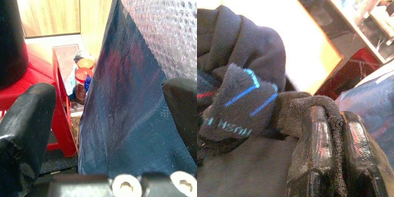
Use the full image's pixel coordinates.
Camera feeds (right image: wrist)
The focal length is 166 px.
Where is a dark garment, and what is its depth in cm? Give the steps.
Location: (246, 102)
Opposite edges: (225, 138), (257, 77)
Apparent span = sqrt((257 - 225)**2 + (138 - 77)**2) = 69 px
True span ~ 4.9 cm
Depth = focal length * true span / apparent span = 166 * 4.9 / 69 = 11.8 cm
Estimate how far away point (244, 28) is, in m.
0.133
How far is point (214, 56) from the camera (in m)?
0.125
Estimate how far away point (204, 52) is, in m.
0.126
